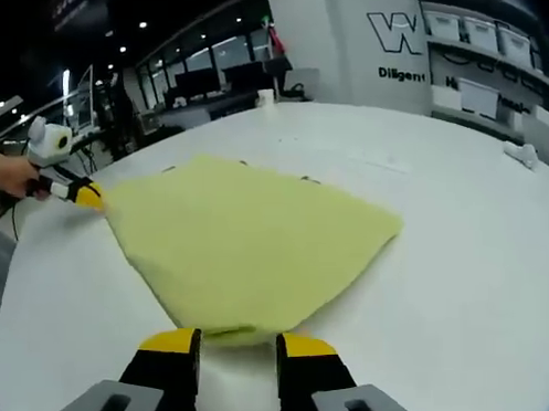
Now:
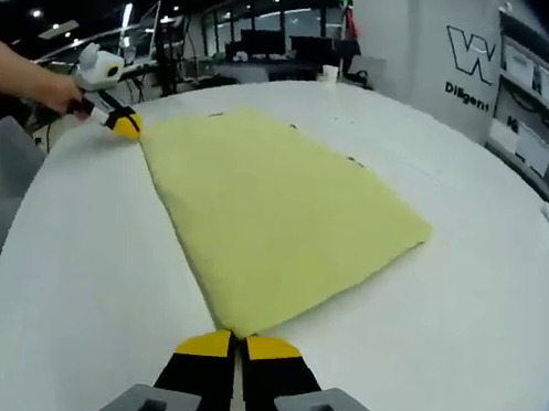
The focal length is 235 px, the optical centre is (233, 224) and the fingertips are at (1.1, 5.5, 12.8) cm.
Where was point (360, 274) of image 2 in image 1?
[339, 285]
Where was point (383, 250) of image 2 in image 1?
[355, 257]
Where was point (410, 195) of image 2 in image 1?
[370, 193]
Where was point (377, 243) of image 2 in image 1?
[347, 253]
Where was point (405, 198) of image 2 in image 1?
[367, 198]
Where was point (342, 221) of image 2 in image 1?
[307, 244]
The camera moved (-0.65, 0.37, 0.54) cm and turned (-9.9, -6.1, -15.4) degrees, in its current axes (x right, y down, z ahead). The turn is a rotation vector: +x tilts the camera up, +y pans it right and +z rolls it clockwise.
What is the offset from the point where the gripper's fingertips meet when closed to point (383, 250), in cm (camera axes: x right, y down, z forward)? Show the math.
Same point in image 1: (355, 257)
Lens distortion: too large to triangulate
Estimated depth ≈ 14.9 cm
Right of the camera ≈ 11.3 cm
Down from the camera ≈ 1.9 cm
From the fingertips = (right, down, depth) - fingertips = (11.3, 1.9, 14.9) - (1.1, 5.5, 12.8) = (10.2, -3.6, 2.1) cm
Between the fingers? no
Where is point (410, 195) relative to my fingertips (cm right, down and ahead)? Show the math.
Same point in image 1: (370, 193)
Lens distortion: too large to triangulate
Estimated depth ≈ 21.0 cm
Right of the camera ≈ 20.1 cm
Down from the camera ≈ -3.4 cm
From the fingertips = (right, down, depth) - fingertips = (20.1, -3.4, 21.0) - (1.1, 5.5, 12.8) = (19.0, -8.9, 8.2) cm
Between the fingers? no
